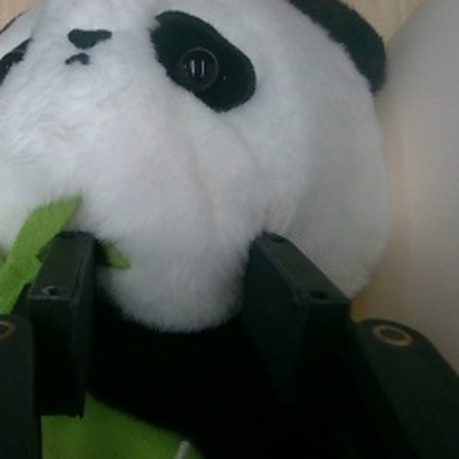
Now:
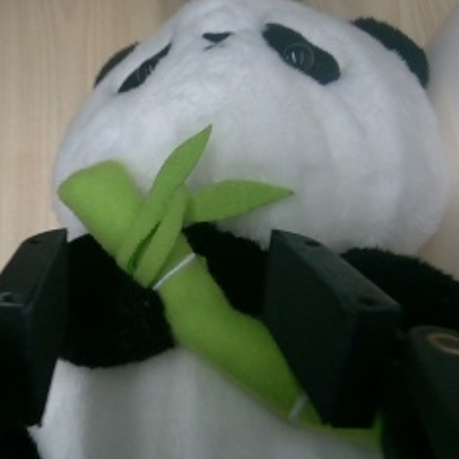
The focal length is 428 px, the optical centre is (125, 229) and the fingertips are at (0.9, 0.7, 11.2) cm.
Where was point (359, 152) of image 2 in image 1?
[253, 211]
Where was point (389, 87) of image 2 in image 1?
[315, 112]
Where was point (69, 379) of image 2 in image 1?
out of view
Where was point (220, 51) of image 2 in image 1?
[81, 75]
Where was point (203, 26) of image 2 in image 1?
[68, 21]
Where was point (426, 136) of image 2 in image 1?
[357, 176]
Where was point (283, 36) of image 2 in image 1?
[182, 34]
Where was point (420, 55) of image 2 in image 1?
[378, 49]
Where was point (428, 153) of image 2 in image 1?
[355, 201]
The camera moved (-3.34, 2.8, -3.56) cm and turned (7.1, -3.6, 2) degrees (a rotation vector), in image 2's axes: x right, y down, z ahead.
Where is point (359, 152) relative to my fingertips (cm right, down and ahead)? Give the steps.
In image 1: (253, 211)
Lens distortion: small
Without the rotation = (253, 211) rotated by (-7.1, 3.6, -2) degrees = (283, 259)
Parallax in y = 259 - 152 = 107 px
Pixels from centre = 259 - 229 = 30 px
Depth = (focal length * move down - pixels from centre * move ahead) / parallax = (428 * 2.8 - 30 * (-3.56)) / 107 = (1198.4 - (-106.8)) / 107 = 1305.2 / 107 = 12.2 cm
Right of the camera = (x - centre x) * depth / focal length = (359 - 125) * 12.2 / 428 = 6.7 cm
Down from the camera = (y - centre y) * depth / focal length = (152 - 229) * 12.2 / 428 = -2.2 cm
Offset = (right, down, depth) - fingertips = (6.7, -2.2, 12.2) - (0.9, 0.7, 11.2) = (5.8, -2.9, 1.0) cm
Between the fingers? no
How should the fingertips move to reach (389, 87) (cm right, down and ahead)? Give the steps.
In image 1: (315, 112)
Lens distortion: small
Without the rotation = (315, 112) rotated by (-7.1, 3.6, -2) degrees = (339, 158)
Parallax in y = 158 - 87 = 71 px
Pixels from centre = 158 - 229 = -71 px
Depth = (focal length * move down - pixels from centre * move ahead) / parallax = (428 * 2.8 - (-71) * (-3.56)) / 71 = (1198.4 - 252.76) / 71 = 945.64 / 71 = 13.3 cm
Right of the camera = (x - centre x) * depth / focal length = (389 - 125) * 13.3 / 428 = 8.2 cm
Down from the camera = (y - centre y) * depth / focal length = (87 - 229) * 13.3 / 428 = -4.4 cm
Offset = (right, down, depth) - fingertips = (8.2, -4.4, 13.3) - (0.9, 0.7, 11.2) = (7.3, -5.1, 2.1) cm
Between the fingers? no
